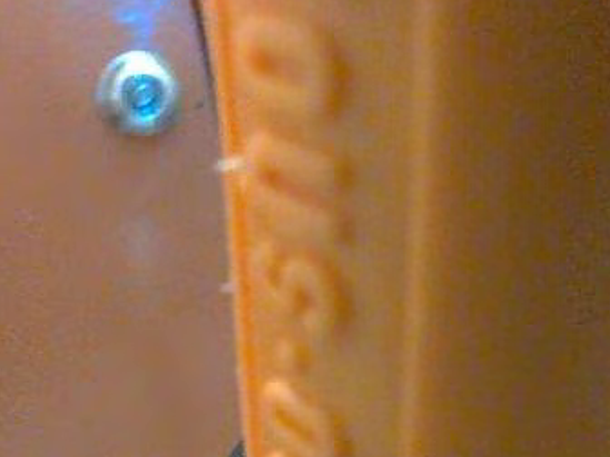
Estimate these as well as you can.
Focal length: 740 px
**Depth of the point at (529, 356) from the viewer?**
Depth: 51 mm.

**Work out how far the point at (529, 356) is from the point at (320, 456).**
It's about 20 mm.

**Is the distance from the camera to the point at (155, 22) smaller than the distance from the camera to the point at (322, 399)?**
no

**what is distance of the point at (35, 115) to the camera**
About 499 mm from the camera.

